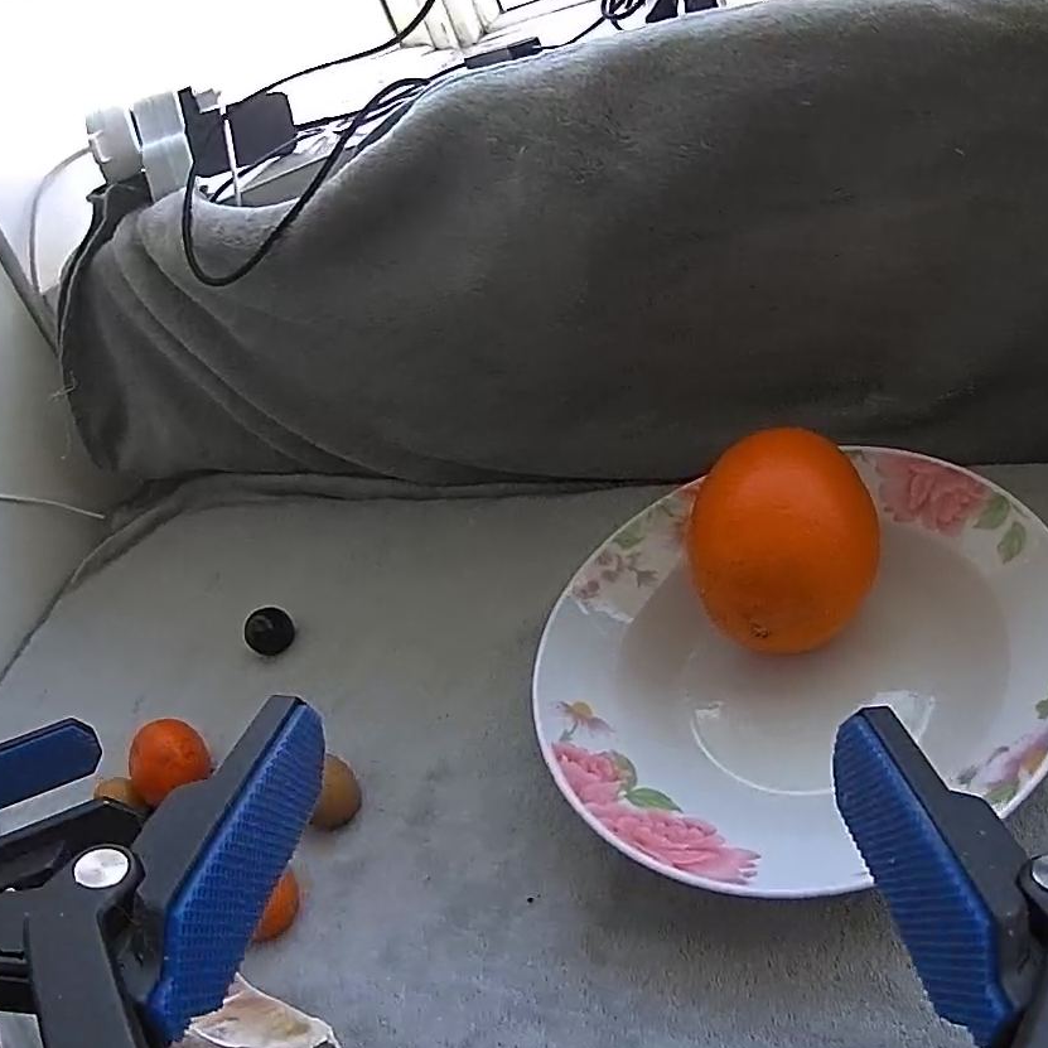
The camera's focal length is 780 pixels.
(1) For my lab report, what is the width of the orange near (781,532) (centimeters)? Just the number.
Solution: 6.3
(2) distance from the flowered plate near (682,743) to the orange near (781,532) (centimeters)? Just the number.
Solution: 7.5
